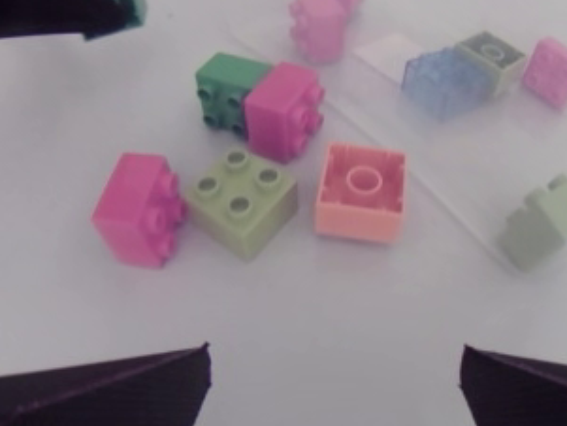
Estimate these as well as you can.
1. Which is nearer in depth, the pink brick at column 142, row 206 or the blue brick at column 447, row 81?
pink brick
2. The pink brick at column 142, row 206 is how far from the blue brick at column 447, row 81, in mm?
150
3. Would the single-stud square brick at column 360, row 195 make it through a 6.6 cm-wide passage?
yes
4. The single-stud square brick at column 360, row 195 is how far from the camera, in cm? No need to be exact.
15
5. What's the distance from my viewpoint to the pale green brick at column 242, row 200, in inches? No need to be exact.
6
